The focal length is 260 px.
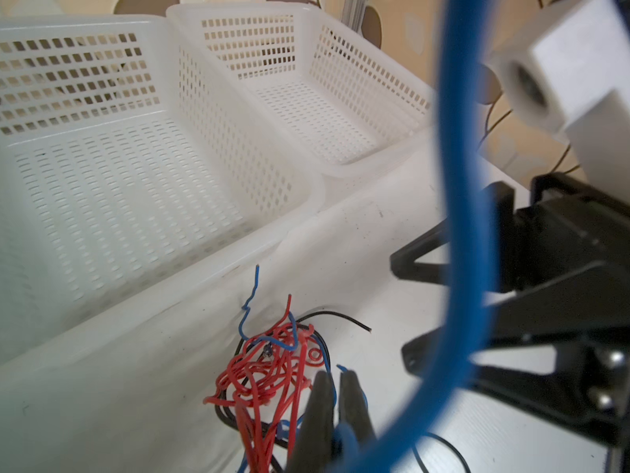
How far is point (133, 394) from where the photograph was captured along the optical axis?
22.7 centimetres

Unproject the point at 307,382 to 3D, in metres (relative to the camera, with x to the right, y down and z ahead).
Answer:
(-0.006, 0.120, 0.234)

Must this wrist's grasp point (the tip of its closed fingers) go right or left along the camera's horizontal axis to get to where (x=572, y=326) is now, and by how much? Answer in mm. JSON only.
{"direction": "right", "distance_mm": 71}

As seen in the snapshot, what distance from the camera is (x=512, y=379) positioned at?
0.099 metres

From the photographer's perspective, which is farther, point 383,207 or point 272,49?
point 272,49

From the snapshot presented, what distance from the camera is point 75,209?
302 mm

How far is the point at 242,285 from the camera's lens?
28.7cm

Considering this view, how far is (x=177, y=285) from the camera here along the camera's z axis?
0.172m

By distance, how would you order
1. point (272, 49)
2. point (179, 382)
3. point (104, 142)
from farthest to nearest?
point (272, 49), point (104, 142), point (179, 382)

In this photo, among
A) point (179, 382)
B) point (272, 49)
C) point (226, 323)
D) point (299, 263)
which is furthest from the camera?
point (272, 49)

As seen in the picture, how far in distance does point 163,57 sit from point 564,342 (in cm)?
47.3

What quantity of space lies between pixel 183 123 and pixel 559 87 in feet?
1.403

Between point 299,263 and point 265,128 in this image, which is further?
point 299,263

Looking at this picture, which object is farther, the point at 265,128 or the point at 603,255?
the point at 265,128

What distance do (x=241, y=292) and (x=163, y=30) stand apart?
0.326m

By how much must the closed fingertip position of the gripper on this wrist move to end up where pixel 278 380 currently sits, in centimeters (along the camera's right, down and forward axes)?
(-3.2, 4.3, 9.3)

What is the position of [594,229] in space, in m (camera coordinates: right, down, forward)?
(0.107, -0.002, 0.092)

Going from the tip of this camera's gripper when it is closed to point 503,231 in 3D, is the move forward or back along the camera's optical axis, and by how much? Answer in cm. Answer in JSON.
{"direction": "forward", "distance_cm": 4.7}

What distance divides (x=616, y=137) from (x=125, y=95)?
1.565 ft

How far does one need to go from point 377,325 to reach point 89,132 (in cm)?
42.4

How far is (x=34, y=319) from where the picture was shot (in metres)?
0.229

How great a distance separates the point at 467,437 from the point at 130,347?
316mm

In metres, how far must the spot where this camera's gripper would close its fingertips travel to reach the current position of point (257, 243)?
0.122

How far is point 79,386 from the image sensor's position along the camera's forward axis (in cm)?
22.5

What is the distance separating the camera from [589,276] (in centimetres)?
7.8

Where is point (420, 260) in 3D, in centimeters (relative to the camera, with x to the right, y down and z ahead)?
(7.4, 1.6, 17.8)

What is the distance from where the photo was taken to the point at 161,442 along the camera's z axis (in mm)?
212
